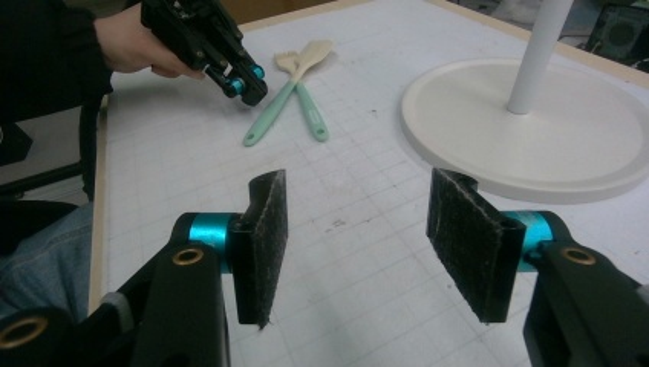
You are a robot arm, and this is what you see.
deeper of the spot at pixel (512, 343) and the spot at pixel (109, 285): The spot at pixel (109, 285).
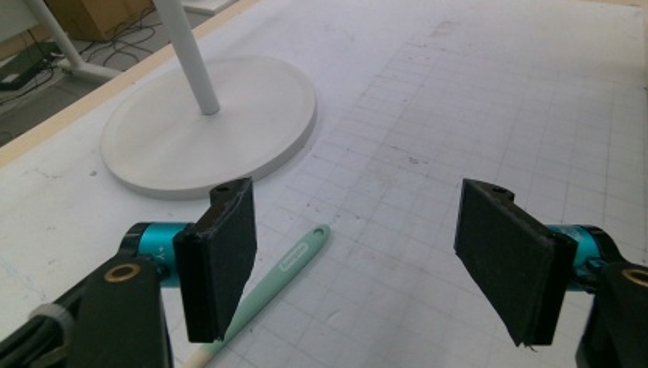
deeper of the spot at pixel (49, 315) and the spot at pixel (22, 170): The spot at pixel (22, 170).
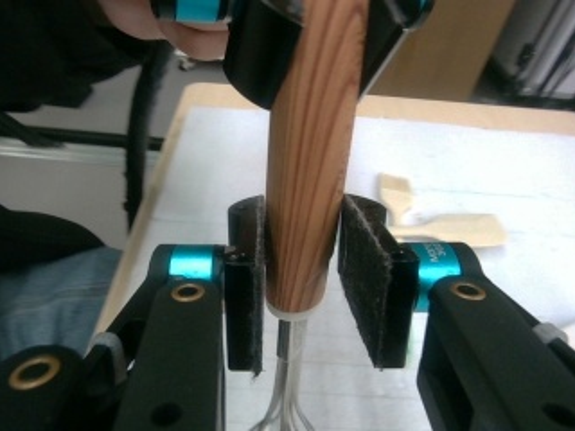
deeper of the spot at pixel (311, 370) and the spot at pixel (96, 130): The spot at pixel (96, 130).
